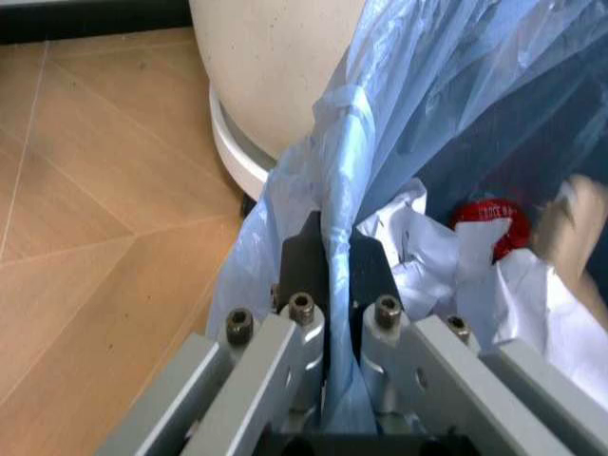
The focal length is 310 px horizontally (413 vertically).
Can you tell me whether the surface at <478, 67> or the red wrapper at <510, 211> is closer to the camera?
Answer:
Measured from the camera, the closer of the surface at <478, 67> and the red wrapper at <510, 211> is the surface at <478, 67>.
Based on this photo, what's the distance between the surface at <417, 96> and the red wrapper at <510, 211>? A rough figure will do.
Answer:
As the crow flies, the surface at <417, 96> to the red wrapper at <510, 211> is 12 cm.
Please report the distance between the lens and the surface at <417, 96>. A rough figure will do.
Answer:
The estimated depth of the surface at <417, 96> from the camera is 16 cm.
For my depth test, please say which of the surface at <181, 253> and the surface at <125, 386> is the farther object.
Answer:
From the camera's viewpoint, the farther of the surface at <181, 253> and the surface at <125, 386> is the surface at <181, 253>.
Ranking the surface at <39, 335> and the surface at <518, 58> by distance from the camera, which comes out farther?
Answer:
Checking the surface at <39, 335> against the surface at <518, 58>, the farther from the camera turns out to be the surface at <39, 335>.
how far is the surface at <115, 36> from the surface at <181, 253> in real life
A rough figure will do.
Answer:
The distance from the surface at <181, 253> to the surface at <115, 36> is 50 cm.
Could you estimate how far the surface at <115, 36> is from the camera? A rough figure will do.
Answer:
The distance between the lens and the surface at <115, 36> is 74 cm.
